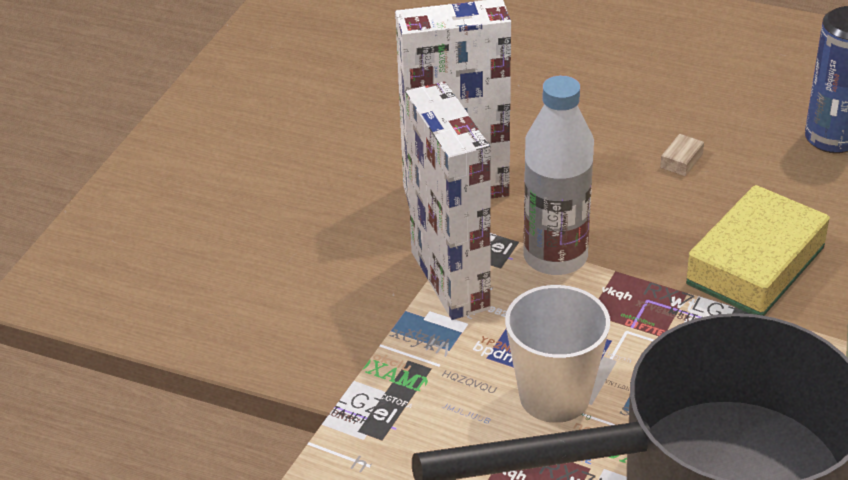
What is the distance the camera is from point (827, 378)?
47.28 inches

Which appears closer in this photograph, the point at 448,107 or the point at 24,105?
the point at 448,107

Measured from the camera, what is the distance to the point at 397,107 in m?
1.583

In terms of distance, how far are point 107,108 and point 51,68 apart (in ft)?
0.631

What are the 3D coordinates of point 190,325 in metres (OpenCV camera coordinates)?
(-0.197, 0.072, 1.357)

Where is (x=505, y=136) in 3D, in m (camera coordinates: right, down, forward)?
(0.072, -0.092, 1.428)

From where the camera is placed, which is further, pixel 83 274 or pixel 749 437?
pixel 83 274

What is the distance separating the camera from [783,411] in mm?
1255

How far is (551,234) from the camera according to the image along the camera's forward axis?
4.470ft

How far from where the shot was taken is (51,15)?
3.354 meters

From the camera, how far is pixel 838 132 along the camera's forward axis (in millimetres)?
1489

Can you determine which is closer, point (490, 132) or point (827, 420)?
point (827, 420)

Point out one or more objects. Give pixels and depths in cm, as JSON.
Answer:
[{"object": "bottle", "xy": [558, 182], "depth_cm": 132.4}, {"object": "box", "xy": [449, 199], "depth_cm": 126.5}]

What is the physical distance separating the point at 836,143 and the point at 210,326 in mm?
603

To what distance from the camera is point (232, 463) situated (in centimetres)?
241.1

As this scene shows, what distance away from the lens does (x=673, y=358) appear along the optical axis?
122.1cm

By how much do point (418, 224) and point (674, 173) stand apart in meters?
0.271

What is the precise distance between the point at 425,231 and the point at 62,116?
73.89 inches
